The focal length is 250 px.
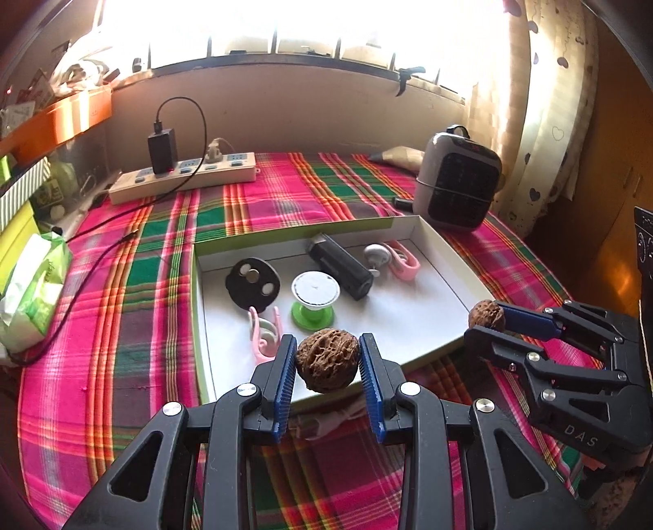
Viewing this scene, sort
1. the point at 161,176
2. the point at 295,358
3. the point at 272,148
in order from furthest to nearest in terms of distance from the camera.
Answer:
1. the point at 272,148
2. the point at 161,176
3. the point at 295,358

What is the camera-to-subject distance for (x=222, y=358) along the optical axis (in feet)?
0.526

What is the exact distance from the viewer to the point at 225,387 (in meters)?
0.146

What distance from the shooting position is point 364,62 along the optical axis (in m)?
0.416

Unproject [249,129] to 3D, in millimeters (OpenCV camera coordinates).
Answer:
(-166, -320, 460)

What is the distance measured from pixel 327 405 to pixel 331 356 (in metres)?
0.060

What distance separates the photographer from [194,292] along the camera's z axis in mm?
167

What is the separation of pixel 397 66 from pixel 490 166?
40.8 cm

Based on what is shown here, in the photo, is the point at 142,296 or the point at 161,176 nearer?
the point at 142,296

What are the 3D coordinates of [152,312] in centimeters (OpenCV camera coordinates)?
(-14.9, 2.9, 17.7)

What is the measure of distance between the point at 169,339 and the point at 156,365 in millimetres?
25

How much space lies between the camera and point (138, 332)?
16.1 cm

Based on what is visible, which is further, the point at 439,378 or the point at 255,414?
the point at 439,378

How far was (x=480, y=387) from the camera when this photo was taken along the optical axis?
0.168 meters

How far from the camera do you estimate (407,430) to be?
0.065 meters

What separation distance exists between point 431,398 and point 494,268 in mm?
295

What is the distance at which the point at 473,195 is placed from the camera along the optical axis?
28.0cm

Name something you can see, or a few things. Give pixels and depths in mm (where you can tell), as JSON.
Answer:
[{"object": "curtain", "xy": [543, 102]}, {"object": "white tray", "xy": [441, 294], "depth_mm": 236}]
